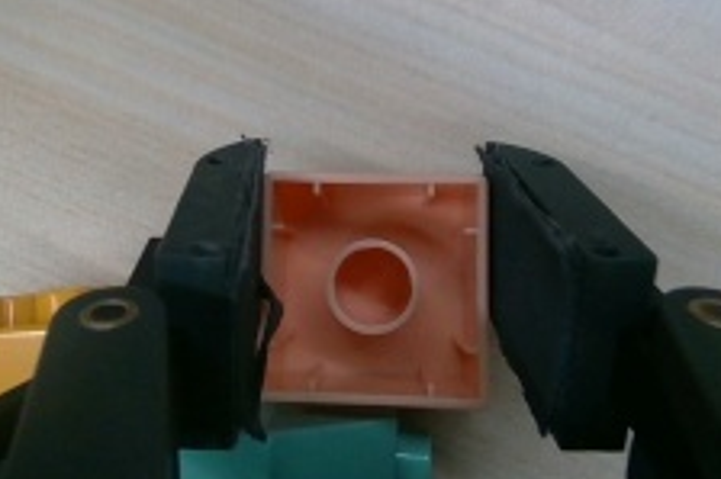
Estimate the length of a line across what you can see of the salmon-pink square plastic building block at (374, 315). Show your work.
True size ≈ 2.9 cm
Edges: (374, 178), (374, 403)
Size in the image = 403 - 178 = 225 px
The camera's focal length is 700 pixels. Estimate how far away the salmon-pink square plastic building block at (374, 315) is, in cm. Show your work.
Distance from the camera = focal length × true size / size in the image = 700 × 2.9 / 225 = 9.0 cm
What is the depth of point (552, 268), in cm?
7.5
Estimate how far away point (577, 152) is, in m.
0.12
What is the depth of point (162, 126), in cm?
13.0
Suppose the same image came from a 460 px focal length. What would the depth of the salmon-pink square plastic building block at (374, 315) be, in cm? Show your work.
Distance from the camera = focal length × true size / size in the image = 460 × 2.9 / 225 = 5.9 cm
